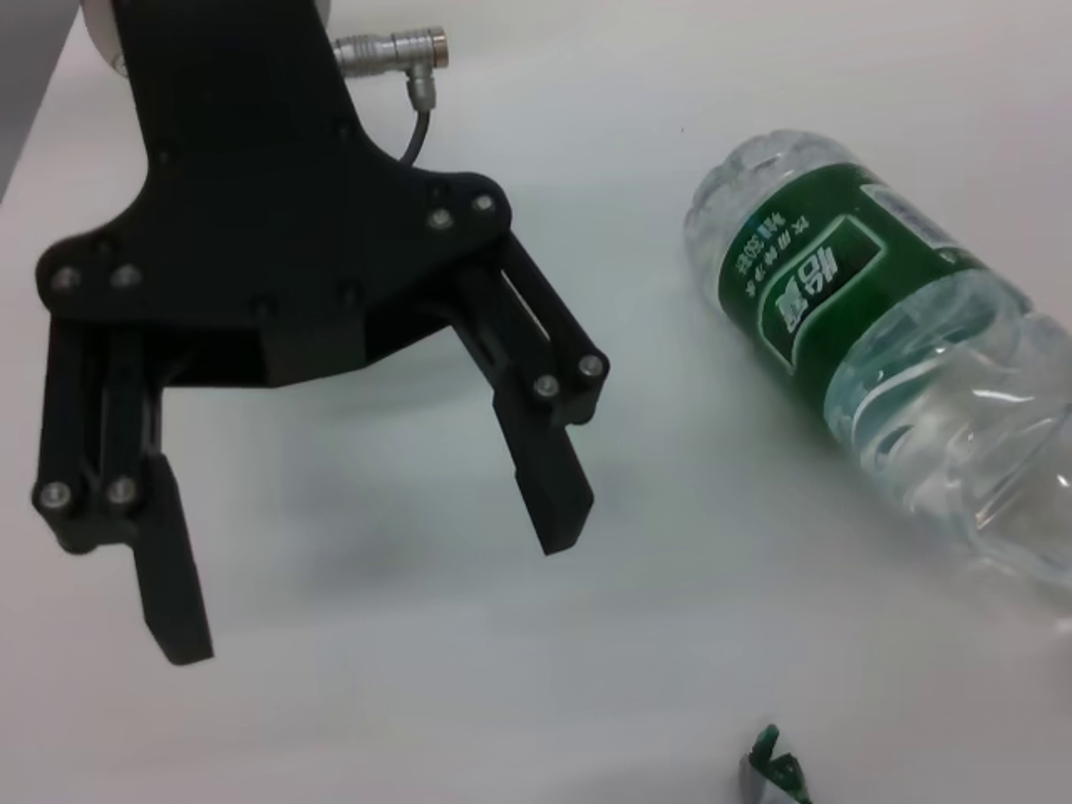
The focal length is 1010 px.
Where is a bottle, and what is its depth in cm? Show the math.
Pixel: (888, 384)
Endpoints: (843, 446), (988, 267)
Size in pixels = √((988 − 843)² + (446 − 267)²) = 230 px
Real size ≈ 5.8 cm
Distance from the camera = focal length × real size / size in pixels = 1010 × 5.8 / 230 = 25.5 cm
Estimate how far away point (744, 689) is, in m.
0.253
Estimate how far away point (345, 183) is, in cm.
19.3
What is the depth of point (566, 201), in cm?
39.1
